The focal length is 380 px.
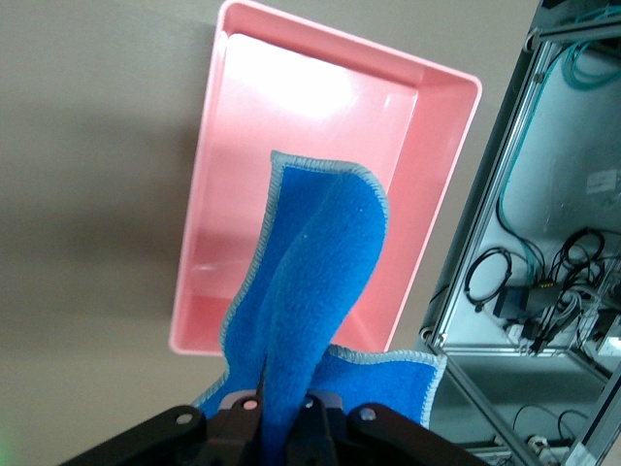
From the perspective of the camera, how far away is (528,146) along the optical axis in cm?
125.7

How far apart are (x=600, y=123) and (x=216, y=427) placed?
161.8 centimetres

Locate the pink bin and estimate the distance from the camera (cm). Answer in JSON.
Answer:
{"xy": [320, 147], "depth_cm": 43.0}

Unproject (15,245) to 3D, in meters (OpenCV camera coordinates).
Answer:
(-0.317, 0.011, 0.395)

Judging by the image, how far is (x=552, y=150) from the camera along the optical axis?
1.286m

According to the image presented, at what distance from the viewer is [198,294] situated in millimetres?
465

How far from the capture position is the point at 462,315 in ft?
4.811

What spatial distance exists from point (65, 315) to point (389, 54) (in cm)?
45.0

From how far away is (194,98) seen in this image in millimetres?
384

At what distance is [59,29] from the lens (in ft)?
1.106

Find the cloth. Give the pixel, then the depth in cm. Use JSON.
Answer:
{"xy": [316, 282], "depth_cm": 12.2}

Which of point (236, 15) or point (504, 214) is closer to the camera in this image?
point (236, 15)

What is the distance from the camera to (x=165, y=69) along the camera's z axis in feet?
1.208

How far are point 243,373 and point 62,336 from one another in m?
0.395

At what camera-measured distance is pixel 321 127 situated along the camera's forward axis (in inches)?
16.66

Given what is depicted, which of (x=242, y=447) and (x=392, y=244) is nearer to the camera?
(x=242, y=447)

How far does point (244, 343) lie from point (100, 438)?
1.593ft

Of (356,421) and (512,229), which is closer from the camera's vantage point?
(356,421)

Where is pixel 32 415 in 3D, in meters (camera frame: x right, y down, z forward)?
(-0.358, 0.231, 0.476)
